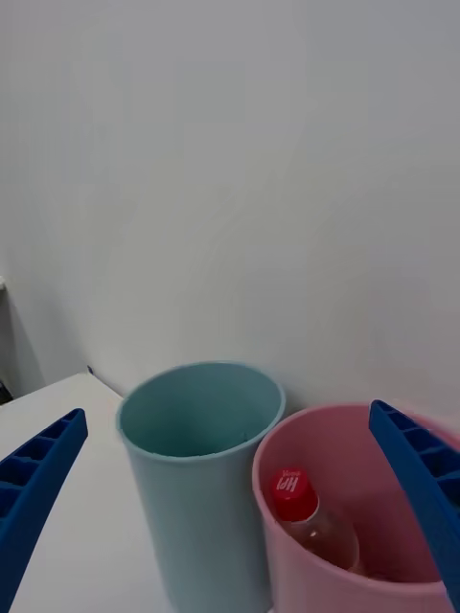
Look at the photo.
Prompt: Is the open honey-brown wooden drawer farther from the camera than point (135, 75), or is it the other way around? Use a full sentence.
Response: I don't see the open honey-brown wooden drawer anywhere in the frame.

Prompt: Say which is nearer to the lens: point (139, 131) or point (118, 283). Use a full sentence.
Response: In the depth comparison of point (139, 131) and point (118, 283), the closer one is point (139, 131).

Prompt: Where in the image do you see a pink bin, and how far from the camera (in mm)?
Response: (287, 566), 240 mm

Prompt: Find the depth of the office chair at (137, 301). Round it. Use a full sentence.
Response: I don't see the office chair anywhere in the frame.

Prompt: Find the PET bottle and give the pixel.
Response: (311, 522)

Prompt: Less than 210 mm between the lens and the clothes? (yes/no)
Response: I don't see the clothes anywhere in the frame.

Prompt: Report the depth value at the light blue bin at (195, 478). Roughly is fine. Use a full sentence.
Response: The light blue bin at (195, 478) appears at a camera distance of 303 mm.

